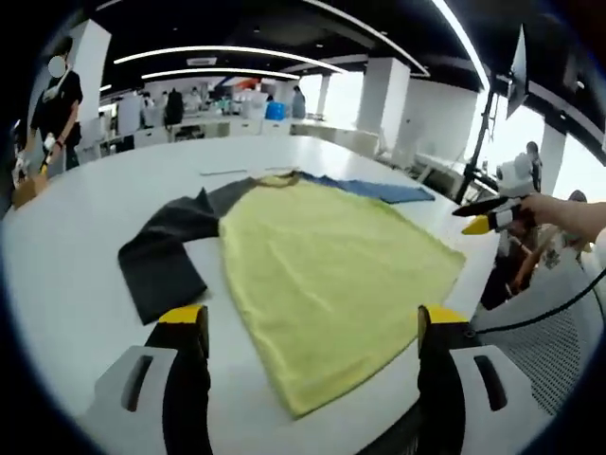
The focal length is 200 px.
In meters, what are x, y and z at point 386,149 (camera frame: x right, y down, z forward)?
(1.431, -1.421, 3.458)

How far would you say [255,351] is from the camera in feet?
0.46

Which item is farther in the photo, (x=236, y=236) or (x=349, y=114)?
(x=349, y=114)

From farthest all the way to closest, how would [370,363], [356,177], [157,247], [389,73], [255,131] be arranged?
[389,73]
[255,131]
[356,177]
[157,247]
[370,363]

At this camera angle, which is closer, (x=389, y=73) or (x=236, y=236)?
(x=236, y=236)

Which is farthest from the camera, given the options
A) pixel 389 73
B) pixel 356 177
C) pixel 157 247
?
pixel 389 73

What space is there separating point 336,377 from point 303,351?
37 mm

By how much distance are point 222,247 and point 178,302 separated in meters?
0.10

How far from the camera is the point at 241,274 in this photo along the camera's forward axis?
21.2 cm

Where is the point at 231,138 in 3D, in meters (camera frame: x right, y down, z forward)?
(-0.404, -0.429, 0.894)

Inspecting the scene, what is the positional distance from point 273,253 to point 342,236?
11.2 centimetres

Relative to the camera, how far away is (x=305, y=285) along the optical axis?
213mm

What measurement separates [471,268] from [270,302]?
34.4cm

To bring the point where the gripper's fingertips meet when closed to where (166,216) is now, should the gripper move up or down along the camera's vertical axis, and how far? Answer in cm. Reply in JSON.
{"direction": "up", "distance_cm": 6.2}

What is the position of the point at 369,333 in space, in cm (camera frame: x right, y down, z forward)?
(5.6, 10.6, 16.9)

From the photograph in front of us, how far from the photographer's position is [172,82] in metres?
3.55

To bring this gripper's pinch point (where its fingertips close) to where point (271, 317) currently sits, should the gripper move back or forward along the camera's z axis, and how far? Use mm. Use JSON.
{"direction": "forward", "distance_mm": 48}

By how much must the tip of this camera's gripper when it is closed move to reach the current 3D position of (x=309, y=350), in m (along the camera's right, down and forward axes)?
(0.000, 0.058, 0.024)

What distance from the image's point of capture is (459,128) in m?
3.04

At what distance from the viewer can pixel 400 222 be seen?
374 millimetres

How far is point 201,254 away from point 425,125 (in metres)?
4.91

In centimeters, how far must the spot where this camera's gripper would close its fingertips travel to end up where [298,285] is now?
9.0

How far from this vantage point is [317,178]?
49.8 centimetres

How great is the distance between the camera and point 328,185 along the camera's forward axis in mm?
470

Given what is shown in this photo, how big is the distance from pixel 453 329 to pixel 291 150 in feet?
2.66

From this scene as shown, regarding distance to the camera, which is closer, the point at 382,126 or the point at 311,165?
the point at 311,165

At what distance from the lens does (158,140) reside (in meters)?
1.60
